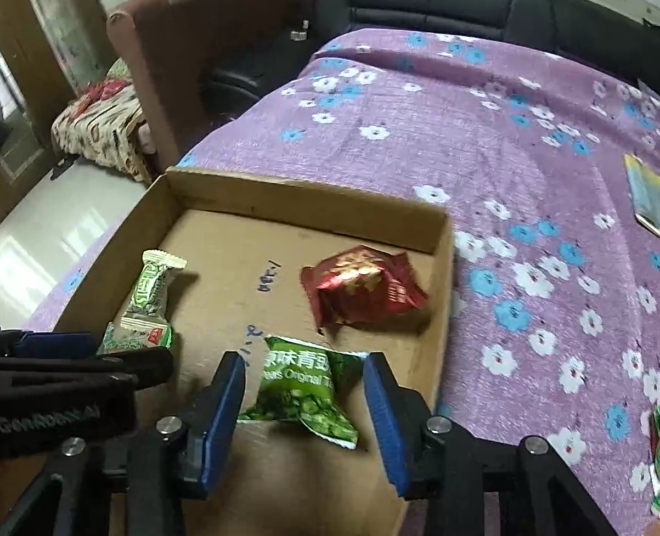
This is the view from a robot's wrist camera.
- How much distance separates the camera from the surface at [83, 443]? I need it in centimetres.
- 5.8 cm
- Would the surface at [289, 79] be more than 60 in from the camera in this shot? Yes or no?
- no
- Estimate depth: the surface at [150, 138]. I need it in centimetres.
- 118.2 cm
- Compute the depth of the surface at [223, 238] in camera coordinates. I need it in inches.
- 8.8 in
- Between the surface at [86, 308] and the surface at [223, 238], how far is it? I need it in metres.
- 0.107 m
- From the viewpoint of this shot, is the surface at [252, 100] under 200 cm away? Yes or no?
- yes
